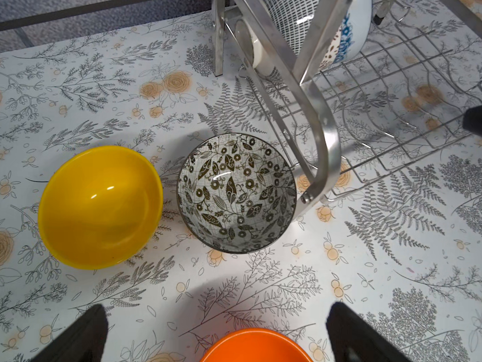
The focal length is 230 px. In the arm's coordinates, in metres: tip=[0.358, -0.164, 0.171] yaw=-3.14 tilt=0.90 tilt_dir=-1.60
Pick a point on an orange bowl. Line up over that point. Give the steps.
Orange bowl: pixel (256, 358)
Where the gripper would land: (209, 302)
Offset right in the image ≈ 0.041 m
Offset up in the image ≈ -0.042 m
Image right, in the arm's axes = (cos(yaw), sin(yaw)) = (cos(-3.14), sin(-3.14)) = (-1.000, -0.002)
Image up, in the arm's axes = (-sin(yaw), cos(yaw)) = (0.002, -1.000)
Move = offset right × image right + offset up × image up = 0.041 × (-1.000, -0.002) + (-0.042) × (0.002, -1.000) = (-0.041, 0.042) m
Goal = tip + move = (0.358, -0.164) + (-0.041, 0.042) = (0.317, -0.122) m
Length of the move = √((-0.041)² + 0.042²) = 0.059 m
Already lined up (within 0.02 m)? 0.059 ≥ 0.02, so no
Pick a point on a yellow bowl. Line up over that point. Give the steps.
Yellow bowl: pixel (99, 208)
Where the gripper would land: (209, 302)
Offset right in the image ≈ -0.122 m
Offset up in the image ≈ 0.089 m
Image right, in the arm's axes = (cos(yaw), sin(yaw)) = (cos(-3.14), sin(-3.14)) = (-1.000, -0.002)
Image up, in the arm's axes = (-sin(yaw), cos(yaw)) = (0.002, -1.000)
Move = offset right × image right + offset up × image up = -0.122 × (-1.000, -0.002) + 0.089 × (0.002, -1.000) = (0.122, -0.089) m
Goal = tip + move = (0.358, -0.164) + (0.122, -0.089) = (0.480, -0.253) m
Length of the move = √(0.122² + (-0.089)²) = 0.151 m
Already lined up (within 0.02 m)? 0.151 ≥ 0.02, so no
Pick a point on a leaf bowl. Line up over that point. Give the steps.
Leaf bowl: pixel (236, 193)
Where the gripper would land: (209, 302)
Offset right in the image ≈ 0.031 m
Offset up in the image ≈ 0.110 m
Image right, in the arm's axes = (cos(yaw), sin(yaw)) = (cos(-3.14), sin(-3.14)) = (-1.000, -0.002)
Image up, in the arm's axes = (-sin(yaw), cos(yaw)) = (0.002, -1.000)
Move = offset right × image right + offset up × image up = 0.031 × (-1.000, -0.002) + 0.110 × (0.002, -1.000) = (-0.031, -0.110) m
Goal = tip + move = (0.358, -0.164) + (-0.031, -0.110) = (0.327, -0.274) m
Length of the move = √((-0.031)² + (-0.110)²) = 0.114 m
Already lined up (within 0.02 m)? 0.114 ≥ 0.02, so no
